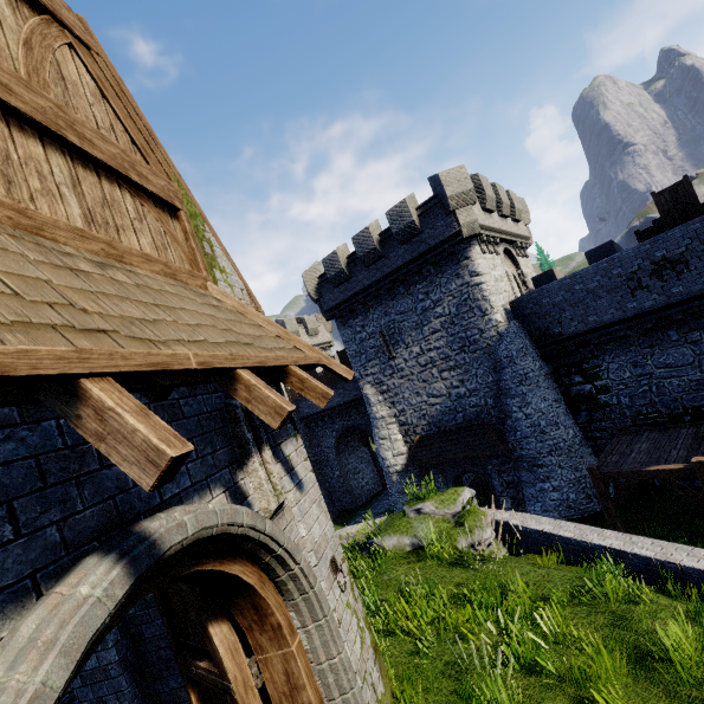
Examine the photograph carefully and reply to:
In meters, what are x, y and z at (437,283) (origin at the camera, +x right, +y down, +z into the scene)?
(4.40, -3.52, 19.47)

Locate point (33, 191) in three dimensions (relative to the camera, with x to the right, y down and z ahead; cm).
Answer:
(-231, -117, 283)

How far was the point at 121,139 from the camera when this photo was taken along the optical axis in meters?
4.24

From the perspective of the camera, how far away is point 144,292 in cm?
300

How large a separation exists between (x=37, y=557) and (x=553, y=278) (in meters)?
23.7

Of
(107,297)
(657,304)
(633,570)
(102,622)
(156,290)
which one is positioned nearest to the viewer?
(102,622)

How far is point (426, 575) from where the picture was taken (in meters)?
7.96

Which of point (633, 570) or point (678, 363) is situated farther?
point (678, 363)

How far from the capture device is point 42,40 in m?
3.56

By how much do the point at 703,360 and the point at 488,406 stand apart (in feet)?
27.6

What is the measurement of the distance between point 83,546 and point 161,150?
4.56 m

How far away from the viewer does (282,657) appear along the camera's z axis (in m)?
3.60

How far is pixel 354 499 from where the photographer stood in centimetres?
3034

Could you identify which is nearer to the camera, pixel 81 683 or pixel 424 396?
pixel 81 683

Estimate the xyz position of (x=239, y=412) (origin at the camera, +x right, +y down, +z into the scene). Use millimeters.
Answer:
(-1181, 639, 4005)

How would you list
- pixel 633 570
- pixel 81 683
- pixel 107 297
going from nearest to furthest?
pixel 107 297 → pixel 81 683 → pixel 633 570

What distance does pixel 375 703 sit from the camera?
448 centimetres

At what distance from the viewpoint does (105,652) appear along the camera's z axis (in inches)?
194

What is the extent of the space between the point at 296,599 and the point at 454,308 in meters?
17.1

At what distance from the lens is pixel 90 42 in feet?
13.9

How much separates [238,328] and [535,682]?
5.70m

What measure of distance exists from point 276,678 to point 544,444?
16.1 meters
